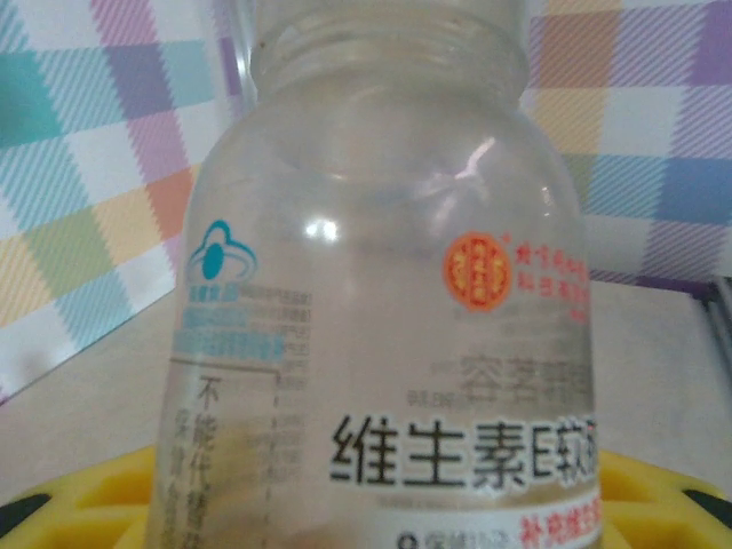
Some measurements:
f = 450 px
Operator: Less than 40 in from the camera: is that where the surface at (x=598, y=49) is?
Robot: Yes.
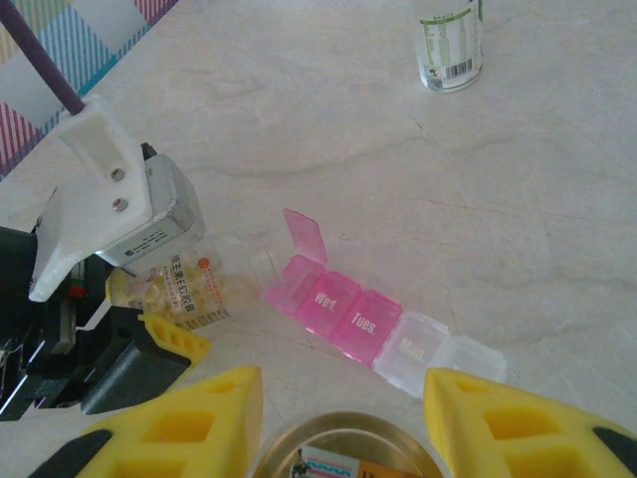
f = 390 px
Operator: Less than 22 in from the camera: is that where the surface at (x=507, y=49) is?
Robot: Yes.
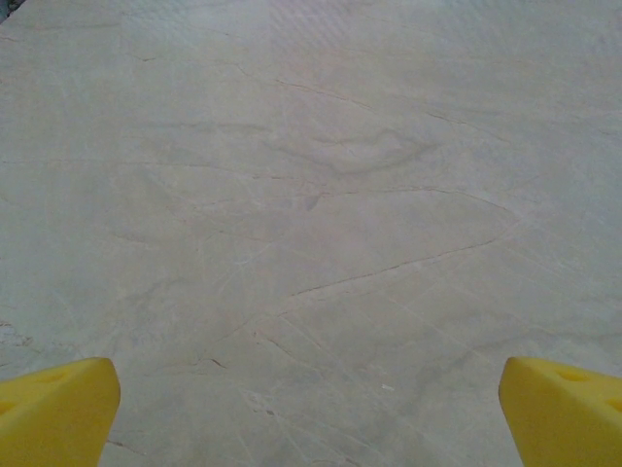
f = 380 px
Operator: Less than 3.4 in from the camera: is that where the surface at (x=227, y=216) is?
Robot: No.
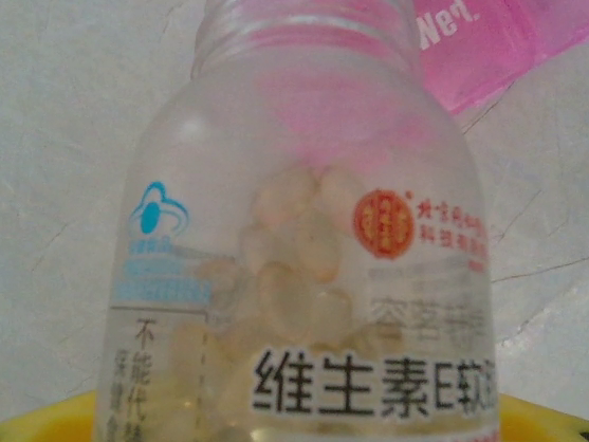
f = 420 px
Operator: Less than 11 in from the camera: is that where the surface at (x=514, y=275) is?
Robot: Yes.
